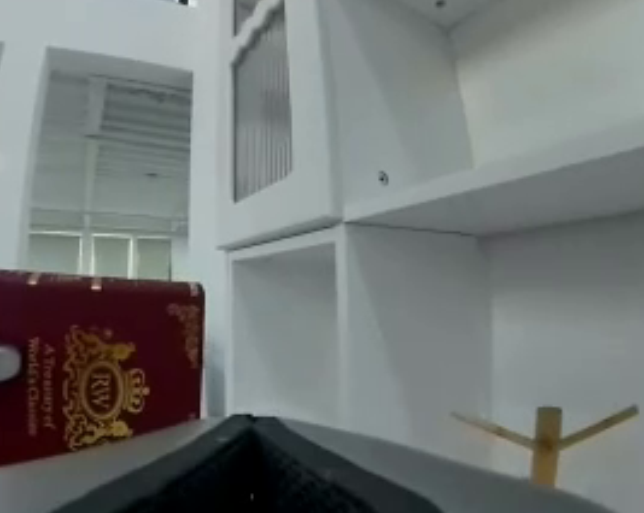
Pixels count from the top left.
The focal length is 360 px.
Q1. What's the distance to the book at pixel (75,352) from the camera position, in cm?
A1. Approx. 22.0 cm

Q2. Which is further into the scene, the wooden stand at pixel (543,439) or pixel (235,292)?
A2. Pixel (235,292)

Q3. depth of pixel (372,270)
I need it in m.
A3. Approx. 0.354 m

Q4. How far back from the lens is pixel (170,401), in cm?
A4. Approx. 25.0 cm

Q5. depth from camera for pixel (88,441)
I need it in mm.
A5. Approx. 220 mm

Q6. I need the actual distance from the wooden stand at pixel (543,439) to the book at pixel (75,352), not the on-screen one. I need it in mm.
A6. Approx. 363 mm

